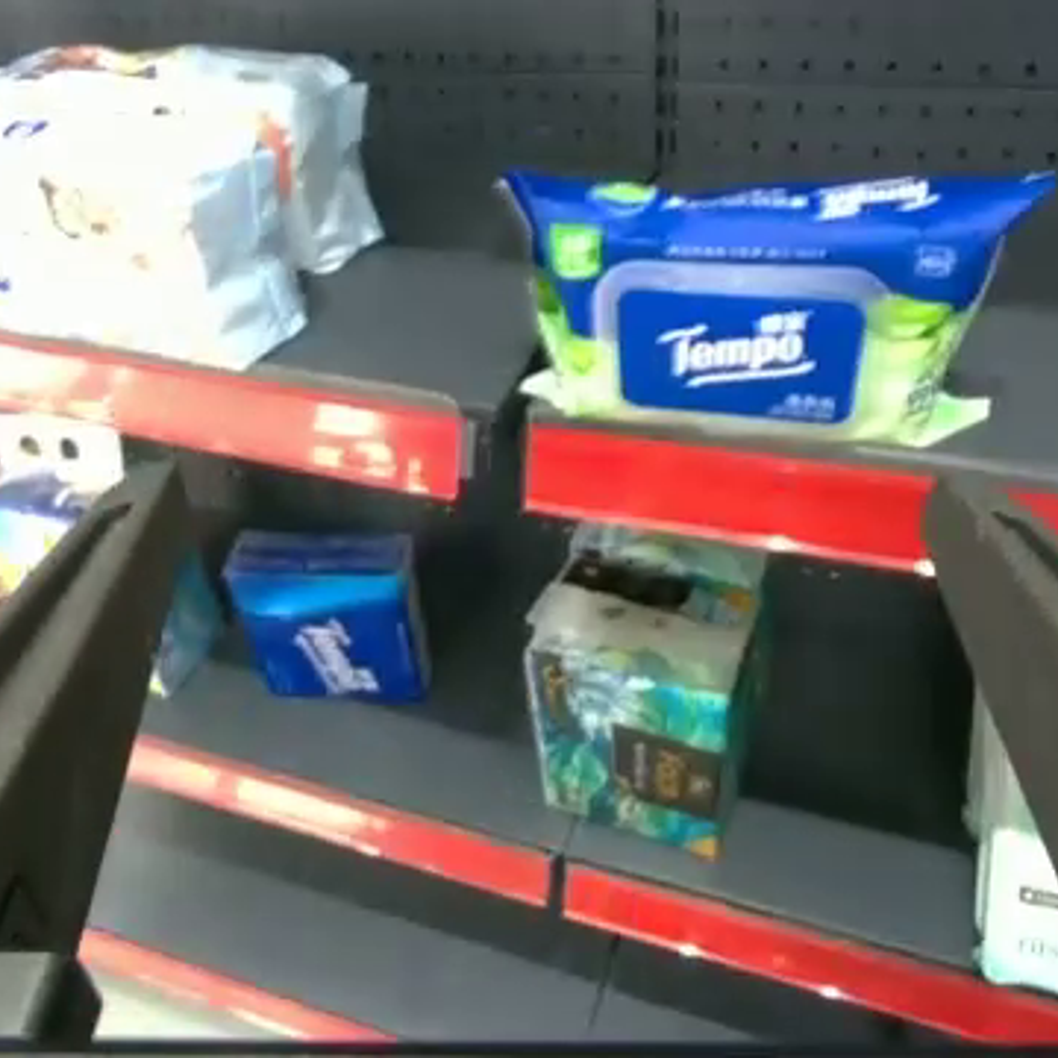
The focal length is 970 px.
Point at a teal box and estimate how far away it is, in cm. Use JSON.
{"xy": [645, 650], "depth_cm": 61.4}
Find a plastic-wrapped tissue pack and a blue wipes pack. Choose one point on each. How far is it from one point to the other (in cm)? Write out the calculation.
Plastic-wrapped tissue pack: at (83, 221), depth ≈ 48.6 cm
Blue wipes pack: at (747, 307), depth ≈ 38.2 cm
Gap in the image plane ≈ 31.2 cm
Depth gap = 48.6 - 38.2 = 10.4 cm
Distance = √(gap in the image plane² + depth gap²) = √(31.2² + 10.4²) = 32.9 cm
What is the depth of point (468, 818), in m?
0.779
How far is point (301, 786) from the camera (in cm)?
83.6
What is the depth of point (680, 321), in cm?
39.6
